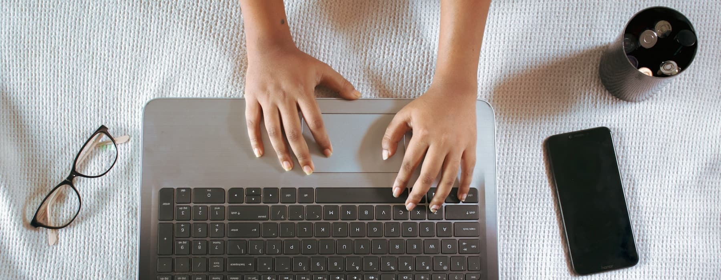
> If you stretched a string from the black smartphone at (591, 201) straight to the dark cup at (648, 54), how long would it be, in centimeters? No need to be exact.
17 cm
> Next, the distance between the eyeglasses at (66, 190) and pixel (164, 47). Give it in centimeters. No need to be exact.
19 cm
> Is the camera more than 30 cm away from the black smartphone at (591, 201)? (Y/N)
Y
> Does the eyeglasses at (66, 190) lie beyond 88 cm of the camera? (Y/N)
N
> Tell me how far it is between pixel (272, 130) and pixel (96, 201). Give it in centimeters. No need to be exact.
22 cm
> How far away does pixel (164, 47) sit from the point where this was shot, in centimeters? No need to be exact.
59 cm
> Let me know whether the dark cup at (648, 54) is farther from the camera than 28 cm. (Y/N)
Y
